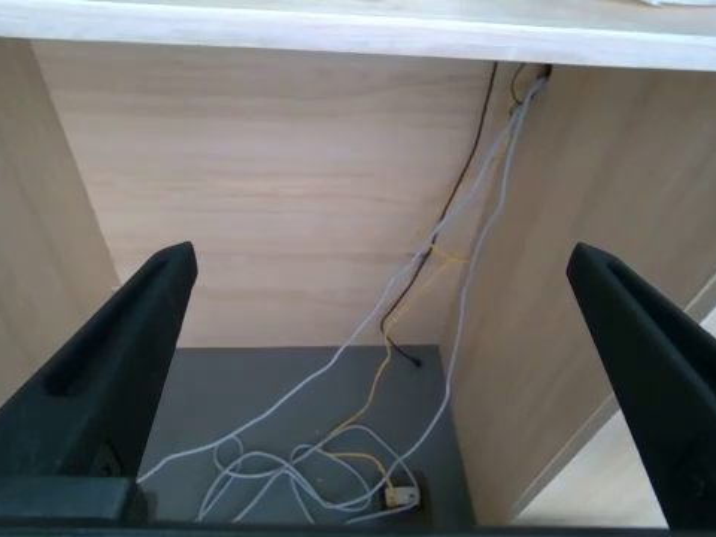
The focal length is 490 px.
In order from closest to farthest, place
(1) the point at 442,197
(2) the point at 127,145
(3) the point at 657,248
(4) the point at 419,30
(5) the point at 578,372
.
(4) the point at 419,30
(3) the point at 657,248
(5) the point at 578,372
(2) the point at 127,145
(1) the point at 442,197

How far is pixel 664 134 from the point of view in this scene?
536 millimetres

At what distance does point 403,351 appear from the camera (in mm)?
1272

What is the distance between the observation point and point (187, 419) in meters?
1.125

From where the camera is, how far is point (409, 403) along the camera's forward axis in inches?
46.79

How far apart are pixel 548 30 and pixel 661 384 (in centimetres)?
21.5

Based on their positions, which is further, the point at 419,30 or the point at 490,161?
the point at 490,161

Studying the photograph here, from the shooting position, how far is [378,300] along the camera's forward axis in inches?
45.93

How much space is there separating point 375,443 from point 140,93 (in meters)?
0.832

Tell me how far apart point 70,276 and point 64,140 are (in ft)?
0.740

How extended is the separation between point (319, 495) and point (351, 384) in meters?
0.263

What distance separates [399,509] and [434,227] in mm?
583

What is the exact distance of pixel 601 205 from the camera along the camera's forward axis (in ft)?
2.085

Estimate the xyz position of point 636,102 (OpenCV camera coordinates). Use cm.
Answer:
(31.4, -18.6, 58.0)

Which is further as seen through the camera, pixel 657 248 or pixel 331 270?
pixel 331 270

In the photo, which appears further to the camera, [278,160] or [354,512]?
[354,512]

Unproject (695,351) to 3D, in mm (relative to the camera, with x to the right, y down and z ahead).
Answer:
(61, 15, 92)

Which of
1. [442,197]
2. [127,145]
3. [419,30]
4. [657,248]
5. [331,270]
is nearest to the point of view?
[419,30]

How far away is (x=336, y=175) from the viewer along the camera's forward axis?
0.924 m

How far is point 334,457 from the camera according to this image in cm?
109.4

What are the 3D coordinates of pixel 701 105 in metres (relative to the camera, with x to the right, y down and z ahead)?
(0.325, -0.154, 0.489)

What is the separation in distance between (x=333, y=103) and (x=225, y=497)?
800 mm

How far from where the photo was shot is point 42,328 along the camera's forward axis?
0.764 m
